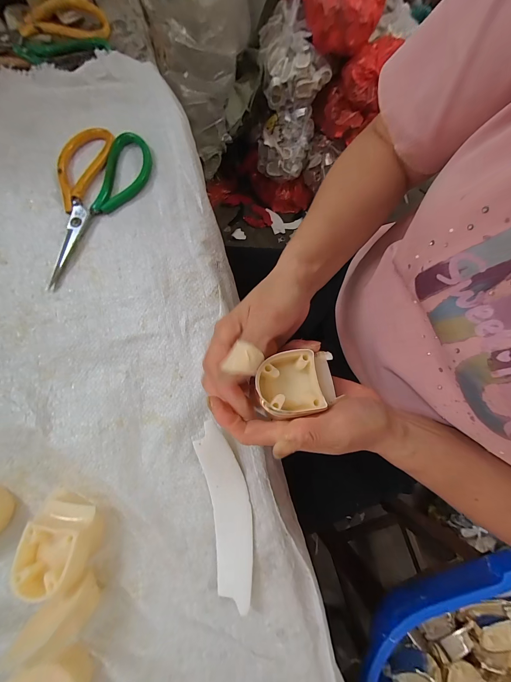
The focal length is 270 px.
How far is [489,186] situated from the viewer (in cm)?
16.5

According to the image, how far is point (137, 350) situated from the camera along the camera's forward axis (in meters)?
0.28

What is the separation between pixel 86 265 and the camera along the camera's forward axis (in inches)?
11.46

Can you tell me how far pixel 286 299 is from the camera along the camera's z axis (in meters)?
0.20

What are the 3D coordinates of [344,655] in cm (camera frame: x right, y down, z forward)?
(26.5, 94.0, 78.9)

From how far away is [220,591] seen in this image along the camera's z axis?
0.734ft

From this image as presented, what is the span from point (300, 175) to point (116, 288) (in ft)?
3.22

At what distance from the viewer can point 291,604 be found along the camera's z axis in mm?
233

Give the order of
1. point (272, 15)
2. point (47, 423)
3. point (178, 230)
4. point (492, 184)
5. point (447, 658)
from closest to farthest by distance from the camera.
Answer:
point (492, 184)
point (47, 423)
point (178, 230)
point (447, 658)
point (272, 15)

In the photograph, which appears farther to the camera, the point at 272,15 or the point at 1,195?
the point at 272,15

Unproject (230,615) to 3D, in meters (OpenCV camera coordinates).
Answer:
(-0.022, 0.237, 0.229)

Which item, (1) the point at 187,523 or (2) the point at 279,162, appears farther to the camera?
(2) the point at 279,162

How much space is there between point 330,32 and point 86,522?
3.786 ft

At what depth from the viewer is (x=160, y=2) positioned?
618 millimetres

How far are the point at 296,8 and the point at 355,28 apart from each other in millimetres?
186

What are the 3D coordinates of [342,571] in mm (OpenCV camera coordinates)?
(212, 563, 648)

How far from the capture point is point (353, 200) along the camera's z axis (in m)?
0.24

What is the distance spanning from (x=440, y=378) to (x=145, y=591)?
312mm

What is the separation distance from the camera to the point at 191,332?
276 mm

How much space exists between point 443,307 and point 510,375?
0.196 feet

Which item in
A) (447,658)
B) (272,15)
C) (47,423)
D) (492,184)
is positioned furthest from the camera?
(272,15)

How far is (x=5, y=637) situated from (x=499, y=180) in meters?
0.50

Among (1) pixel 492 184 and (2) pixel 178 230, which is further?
(2) pixel 178 230
